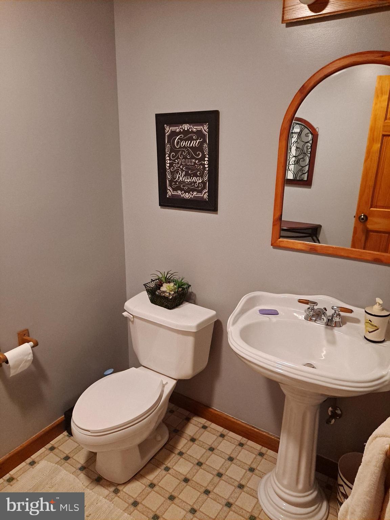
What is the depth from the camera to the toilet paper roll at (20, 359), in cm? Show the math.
Edge pixels: (31, 342), (9, 376)
True size parallel to the image plane ≈ 18.8 cm
Size in the image = √((31 − 9)² + (376 − 342)²) = 40 px
Focal length ≈ 380 px
Distance = focal length × true size ÷ size in the image = 380 × 18.8 ÷ 40 = 178.6 cm
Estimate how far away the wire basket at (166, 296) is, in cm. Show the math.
Edge pixels: (143, 285), (189, 291)
True size parallel to the image plane ≈ 25.0 cm
Size in the image = √((189 − 143)² + (291 − 285)²) = 46 px
Distance = focal length × true size ÷ size in the image = 380 × 25.0 ÷ 46 = 206.5 cm
